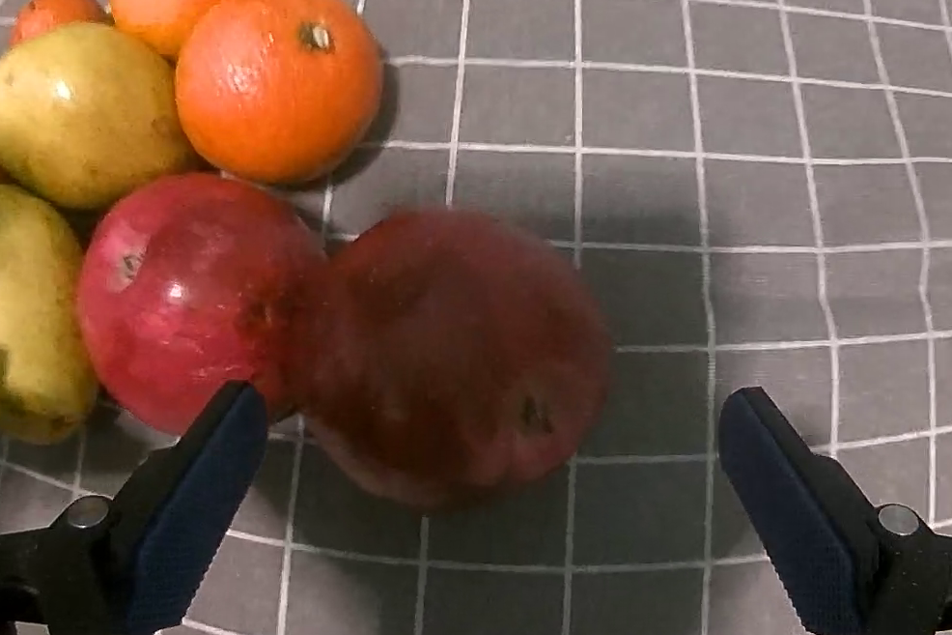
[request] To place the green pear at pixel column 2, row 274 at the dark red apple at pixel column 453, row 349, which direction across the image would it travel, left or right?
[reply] right
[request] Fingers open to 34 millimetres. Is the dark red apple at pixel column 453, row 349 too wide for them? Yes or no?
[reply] yes
